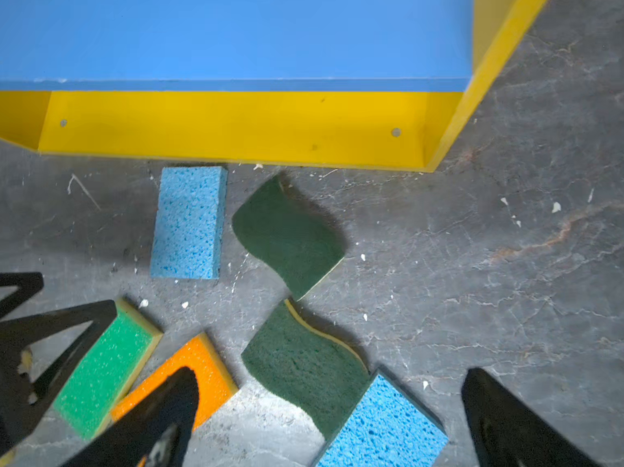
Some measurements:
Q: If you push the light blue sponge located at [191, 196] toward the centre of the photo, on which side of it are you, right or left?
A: Left.
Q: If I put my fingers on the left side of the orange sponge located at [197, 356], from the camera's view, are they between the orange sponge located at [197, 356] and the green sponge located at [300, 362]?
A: No.
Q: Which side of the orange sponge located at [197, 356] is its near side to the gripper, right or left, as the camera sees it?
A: Right.
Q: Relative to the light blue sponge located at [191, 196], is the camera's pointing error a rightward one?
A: Yes.
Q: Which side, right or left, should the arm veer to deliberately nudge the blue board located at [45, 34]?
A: Left.
